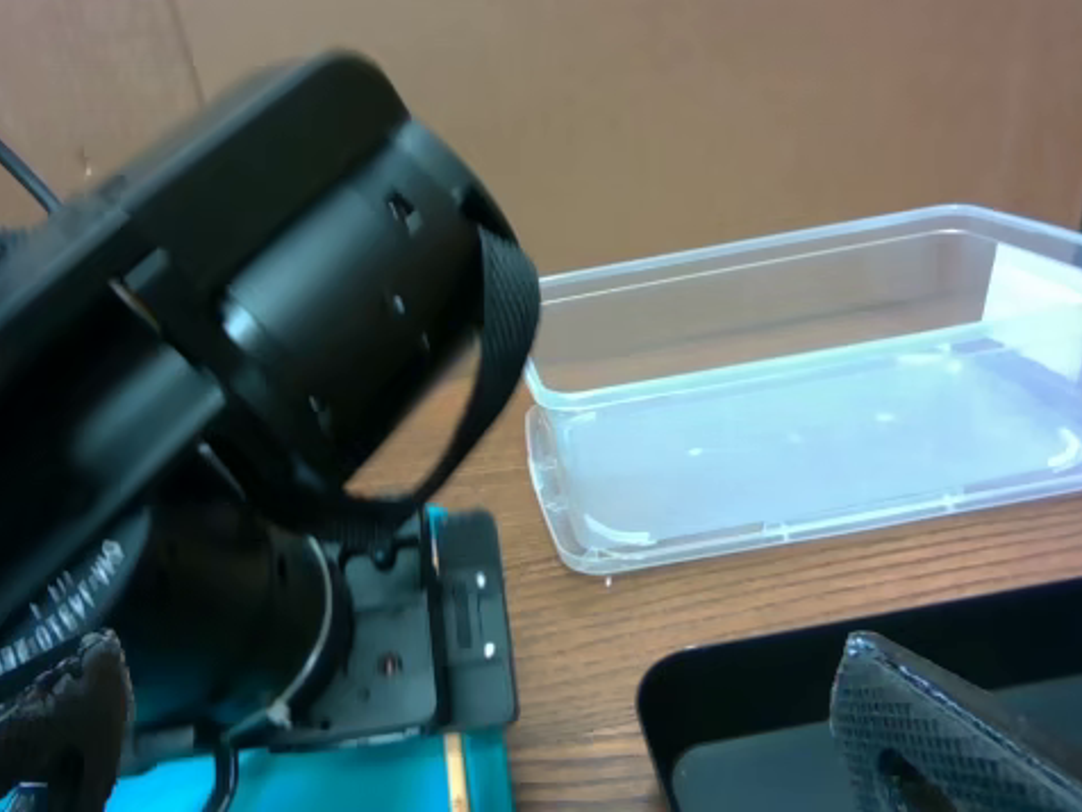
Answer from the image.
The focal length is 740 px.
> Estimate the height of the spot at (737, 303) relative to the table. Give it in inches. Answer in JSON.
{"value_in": 3}
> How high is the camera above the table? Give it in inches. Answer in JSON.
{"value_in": 10}
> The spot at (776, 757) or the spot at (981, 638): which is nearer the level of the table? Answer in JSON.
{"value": "spot at (776, 757)"}
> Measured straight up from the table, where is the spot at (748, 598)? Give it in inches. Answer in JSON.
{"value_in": 0}
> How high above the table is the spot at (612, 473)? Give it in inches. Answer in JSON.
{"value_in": 2}
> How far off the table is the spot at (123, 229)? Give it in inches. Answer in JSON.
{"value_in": 9}
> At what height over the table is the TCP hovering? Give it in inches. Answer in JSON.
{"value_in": 7}
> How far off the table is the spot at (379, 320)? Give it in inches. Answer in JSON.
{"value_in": 8}
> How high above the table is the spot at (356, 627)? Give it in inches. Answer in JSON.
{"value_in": 4}
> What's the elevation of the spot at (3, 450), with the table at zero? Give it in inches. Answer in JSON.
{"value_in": 8}
